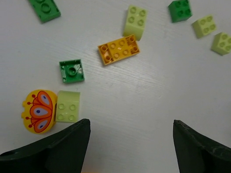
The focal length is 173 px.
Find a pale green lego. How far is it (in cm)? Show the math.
Position in the image: (68, 106)
Endpoints: (66, 122), (69, 91)
Apparent span = √((69 - 66)² + (122 - 91)²) = 31 px
Physical span ≈ 4.9 cm
Distance = focal length · physical span / apparent span = 173 · 4.9 / 31 = 27.3 cm
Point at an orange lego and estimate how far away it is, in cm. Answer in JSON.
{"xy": [118, 49], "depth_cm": 27.9}
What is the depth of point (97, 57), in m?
0.29
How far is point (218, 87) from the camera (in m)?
0.35
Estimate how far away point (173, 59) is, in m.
0.33
